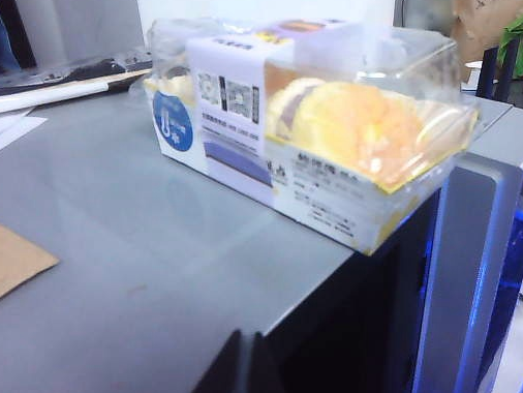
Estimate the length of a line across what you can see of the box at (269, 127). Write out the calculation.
True size ≈ 13.4 cm
Opposite edges: (153, 114), (460, 150)
Size in pixels = √((460 − 153)² + (150 − 114)²) = 309 px
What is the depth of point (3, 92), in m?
0.28
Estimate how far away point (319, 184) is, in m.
0.16
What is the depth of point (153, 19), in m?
0.52
